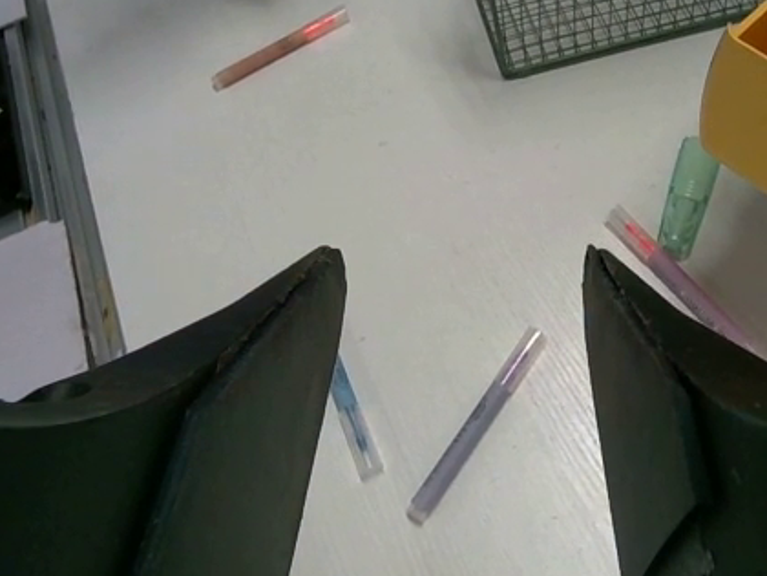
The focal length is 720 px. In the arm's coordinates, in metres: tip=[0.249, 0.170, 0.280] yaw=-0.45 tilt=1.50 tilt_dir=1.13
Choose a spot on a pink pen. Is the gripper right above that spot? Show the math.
Pink pen: pixel (709, 304)
Going straight down, the gripper lands at: (530, 517)
Offset right in the image ≈ 0.107 m
Offset up in the image ≈ 0.113 m
Image right, in the arm's axes = (cos(yaw), sin(yaw)) = (cos(-0.45), sin(-0.45)) = (0.900, -0.435)
Image up, in the arm's axes = (-sin(yaw), cos(yaw)) = (0.435, 0.900)
Move = offset right · image right + offset up · image up = 0.107 · (0.900, -0.435) + 0.113 · (0.435, 0.900) = (0.145, 0.055) m
New position = tip + move = (0.249, 0.170) + (0.145, 0.055) = (0.394, 0.225) m
Length of the move = √(0.145² + 0.055²) = 0.155 m
Lined up (within 0.02 m)? 0.155 ≥ 0.02, so no
